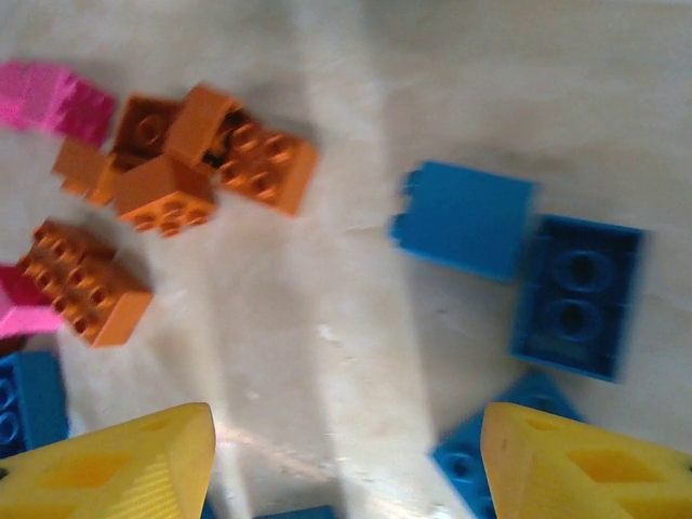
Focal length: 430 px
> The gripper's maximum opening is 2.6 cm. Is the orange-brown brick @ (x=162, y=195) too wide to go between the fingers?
yep
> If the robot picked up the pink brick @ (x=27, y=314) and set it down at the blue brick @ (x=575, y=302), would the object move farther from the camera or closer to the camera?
closer
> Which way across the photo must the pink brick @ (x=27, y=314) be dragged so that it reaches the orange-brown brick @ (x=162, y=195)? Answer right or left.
right
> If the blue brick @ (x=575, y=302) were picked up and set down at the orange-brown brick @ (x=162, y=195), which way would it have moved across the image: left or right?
left
